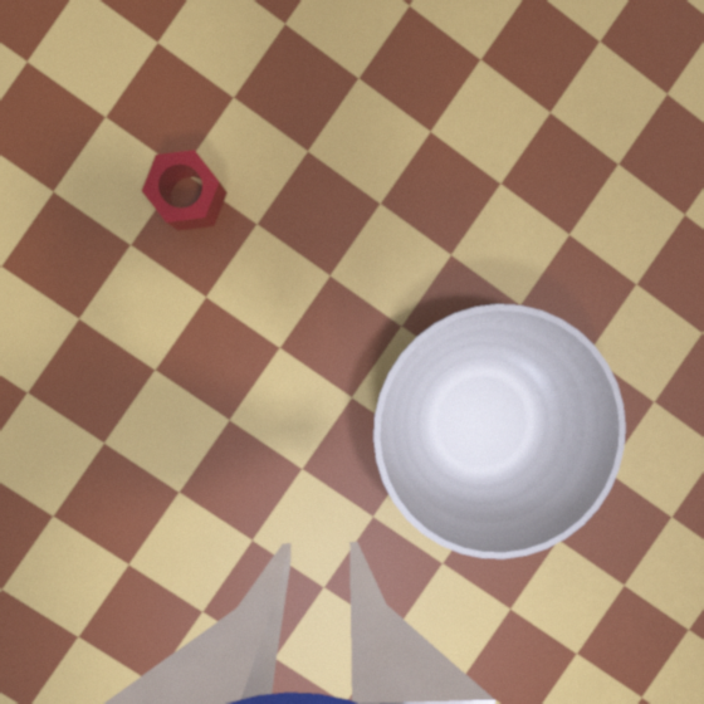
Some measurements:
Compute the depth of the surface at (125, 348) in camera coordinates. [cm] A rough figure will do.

About 23 centimetres

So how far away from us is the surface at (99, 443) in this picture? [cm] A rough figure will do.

About 23 centimetres

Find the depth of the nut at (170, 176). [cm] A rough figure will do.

About 22 centimetres

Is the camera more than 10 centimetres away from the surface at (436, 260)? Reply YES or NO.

YES

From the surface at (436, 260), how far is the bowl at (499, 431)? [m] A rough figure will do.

About 0.10 metres

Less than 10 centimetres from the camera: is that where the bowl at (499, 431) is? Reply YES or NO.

NO

